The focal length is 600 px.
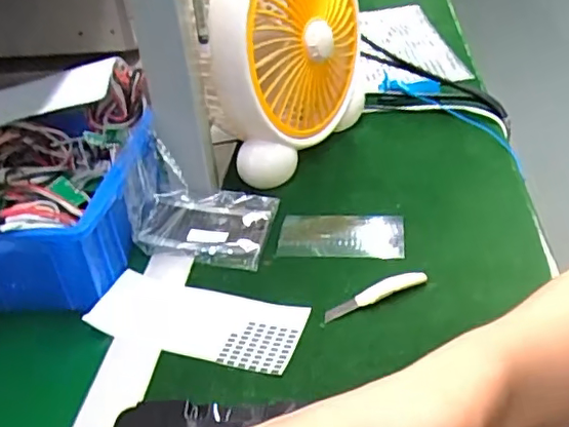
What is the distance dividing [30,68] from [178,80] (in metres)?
0.177

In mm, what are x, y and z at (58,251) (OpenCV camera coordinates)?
(-166, 28, 445)

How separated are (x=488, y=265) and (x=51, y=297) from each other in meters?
0.356

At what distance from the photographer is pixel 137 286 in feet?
1.619

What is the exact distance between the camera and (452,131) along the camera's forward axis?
26.53 inches

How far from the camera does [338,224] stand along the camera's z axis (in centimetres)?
55.2

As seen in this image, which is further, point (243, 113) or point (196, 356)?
point (243, 113)

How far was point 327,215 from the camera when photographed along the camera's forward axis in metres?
0.561

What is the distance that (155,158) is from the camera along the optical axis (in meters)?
0.540

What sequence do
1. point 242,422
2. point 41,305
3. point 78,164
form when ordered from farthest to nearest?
point 78,164, point 41,305, point 242,422

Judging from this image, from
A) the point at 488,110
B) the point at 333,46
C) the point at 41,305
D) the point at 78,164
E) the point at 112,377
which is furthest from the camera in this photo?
the point at 488,110

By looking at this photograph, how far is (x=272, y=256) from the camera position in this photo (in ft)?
1.718

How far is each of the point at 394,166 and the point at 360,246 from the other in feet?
0.477

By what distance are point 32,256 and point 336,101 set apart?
1.169 feet

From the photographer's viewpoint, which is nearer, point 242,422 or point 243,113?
point 242,422

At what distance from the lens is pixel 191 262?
20.29 inches

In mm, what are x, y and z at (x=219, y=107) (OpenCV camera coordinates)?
(-60, -99, 565)

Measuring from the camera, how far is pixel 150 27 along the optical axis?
1.723 feet

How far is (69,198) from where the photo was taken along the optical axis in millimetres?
497

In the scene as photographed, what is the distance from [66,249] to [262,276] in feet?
0.507

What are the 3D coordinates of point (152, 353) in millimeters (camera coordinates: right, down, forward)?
(-96, 102, 439)

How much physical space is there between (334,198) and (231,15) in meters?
0.190

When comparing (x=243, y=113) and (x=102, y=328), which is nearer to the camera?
(x=102, y=328)
